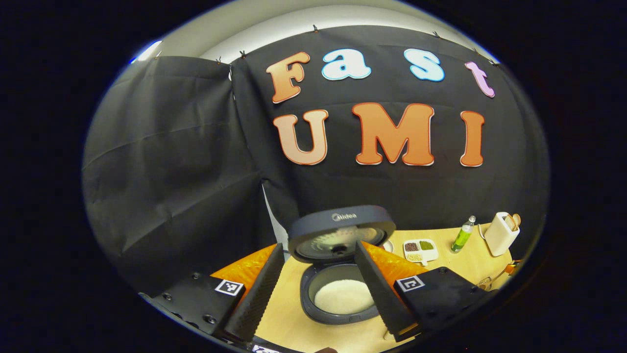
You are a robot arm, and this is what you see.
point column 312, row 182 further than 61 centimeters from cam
Yes
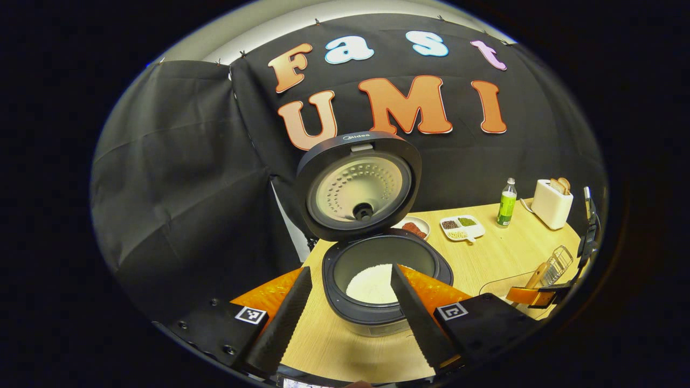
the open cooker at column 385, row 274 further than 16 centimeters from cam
Yes
